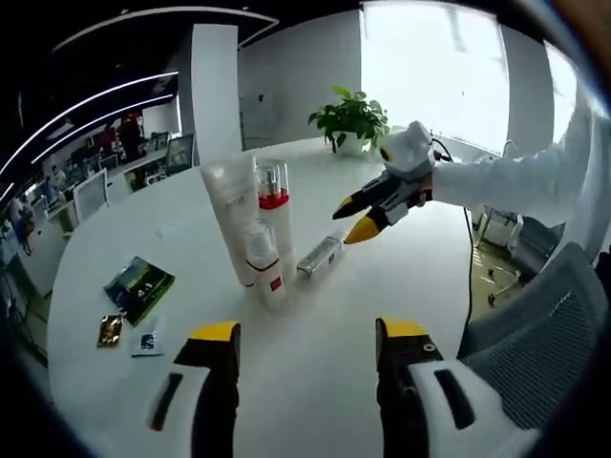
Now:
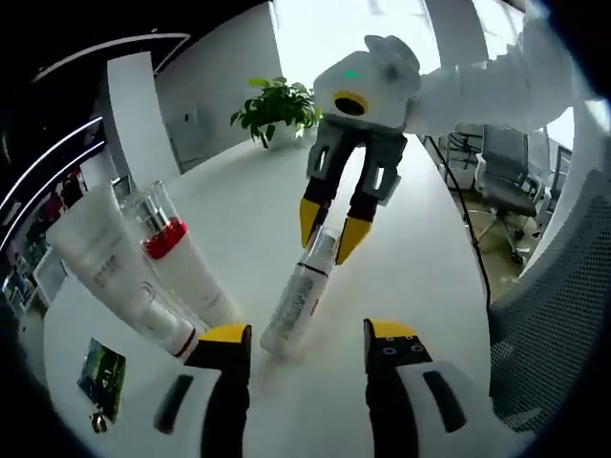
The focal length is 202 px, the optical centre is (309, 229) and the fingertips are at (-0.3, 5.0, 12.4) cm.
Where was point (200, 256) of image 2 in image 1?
[289, 218]
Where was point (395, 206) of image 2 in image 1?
[414, 237]
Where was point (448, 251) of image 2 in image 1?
[445, 278]
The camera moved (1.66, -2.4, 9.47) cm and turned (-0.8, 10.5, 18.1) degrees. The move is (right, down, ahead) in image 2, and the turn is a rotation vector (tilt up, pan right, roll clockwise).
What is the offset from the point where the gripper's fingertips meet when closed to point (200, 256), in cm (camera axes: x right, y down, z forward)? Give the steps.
Same point in image 1: (289, 218)
Lens distortion: too large to triangulate
Depth by eye ≈ 15.0 cm
Right of the camera ≈ -9.1 cm
Down from the camera ≈ 2.2 cm
Offset = (right, down, depth) − fingertips = (-9.1, 2.2, 15.0) − (-0.3, 5.0, 12.4) = (-8.8, -2.8, 2.6) cm
Is that point where the fingertips would close? no
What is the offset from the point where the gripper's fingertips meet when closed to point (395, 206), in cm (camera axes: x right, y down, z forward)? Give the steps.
Same point in image 1: (414, 237)
Lens distortion: too large to triangulate
Depth by eye ≈ 32.2 cm
Right of the camera ≈ 14.8 cm
Down from the camera ≈ -4.0 cm
Offset = (right, down, depth) − fingertips = (14.8, -4.0, 32.2) − (-0.3, 5.0, 12.4) = (15.1, -9.0, 19.8) cm
Is that point where the fingertips would close? no
